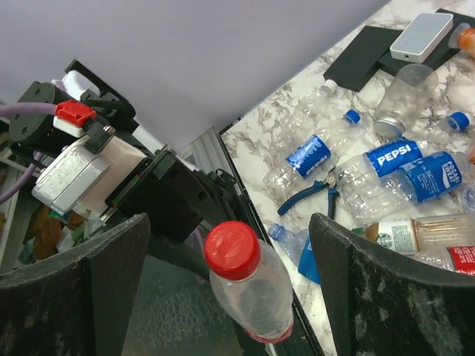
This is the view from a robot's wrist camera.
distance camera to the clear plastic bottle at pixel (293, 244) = 543 millimeters
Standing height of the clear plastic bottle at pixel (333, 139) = 58 millimeters
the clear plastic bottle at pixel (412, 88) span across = 72 millimeters
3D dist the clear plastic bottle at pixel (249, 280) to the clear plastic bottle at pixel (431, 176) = 389 millimeters
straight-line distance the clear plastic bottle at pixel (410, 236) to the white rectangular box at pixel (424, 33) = 416 millimeters
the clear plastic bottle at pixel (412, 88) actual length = 144 millimeters
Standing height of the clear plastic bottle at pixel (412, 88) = 65 millimeters
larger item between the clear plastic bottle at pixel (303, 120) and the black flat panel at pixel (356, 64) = the clear plastic bottle
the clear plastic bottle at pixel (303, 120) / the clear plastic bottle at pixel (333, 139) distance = 99 millimeters
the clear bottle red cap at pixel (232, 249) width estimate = 31 millimeters
